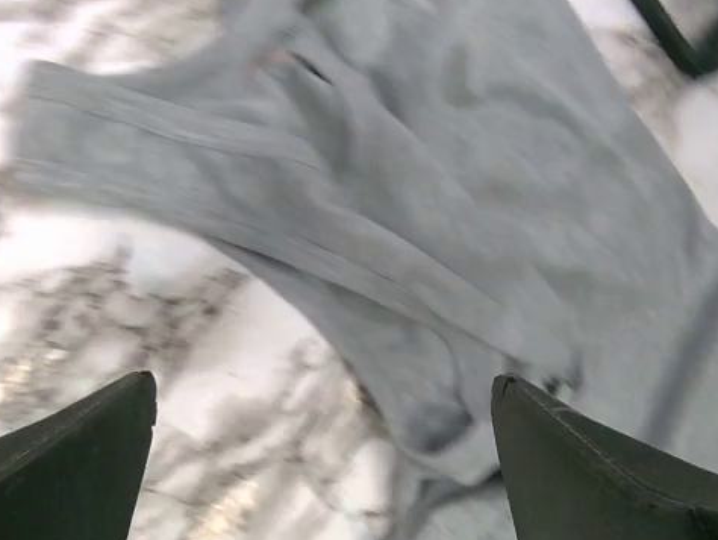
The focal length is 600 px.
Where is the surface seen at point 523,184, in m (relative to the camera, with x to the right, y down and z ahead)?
(0.089, -0.046, 0.326)

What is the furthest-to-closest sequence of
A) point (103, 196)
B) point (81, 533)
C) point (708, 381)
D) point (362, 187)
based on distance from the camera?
point (708, 381) > point (362, 187) > point (103, 196) > point (81, 533)

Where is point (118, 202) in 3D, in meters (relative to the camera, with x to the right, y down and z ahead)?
(-0.104, -0.029, 0.258)

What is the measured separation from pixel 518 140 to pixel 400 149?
8.4 cm

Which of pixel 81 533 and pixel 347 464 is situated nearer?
pixel 81 533

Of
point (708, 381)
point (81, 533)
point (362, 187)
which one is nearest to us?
point (81, 533)

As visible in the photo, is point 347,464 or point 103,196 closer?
point 103,196

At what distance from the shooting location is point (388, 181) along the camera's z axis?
0.281 m

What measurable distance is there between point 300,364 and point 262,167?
0.095 m

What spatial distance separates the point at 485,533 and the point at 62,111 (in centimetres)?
29.0

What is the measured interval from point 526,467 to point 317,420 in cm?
17.9

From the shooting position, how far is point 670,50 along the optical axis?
0.375 meters

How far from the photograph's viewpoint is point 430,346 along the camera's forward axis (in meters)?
0.307

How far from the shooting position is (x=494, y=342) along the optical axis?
0.305 m

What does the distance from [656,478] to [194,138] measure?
0.230 m

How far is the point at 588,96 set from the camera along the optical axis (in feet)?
1.161

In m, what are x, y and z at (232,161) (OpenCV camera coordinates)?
(-0.055, -0.047, 0.259)

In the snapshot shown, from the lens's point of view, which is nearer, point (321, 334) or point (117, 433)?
point (117, 433)

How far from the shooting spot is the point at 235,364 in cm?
27.4

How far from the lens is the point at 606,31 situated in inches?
14.19

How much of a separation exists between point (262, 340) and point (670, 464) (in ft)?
0.699

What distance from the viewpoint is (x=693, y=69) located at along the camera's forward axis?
0.374 m

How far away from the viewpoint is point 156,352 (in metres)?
0.262
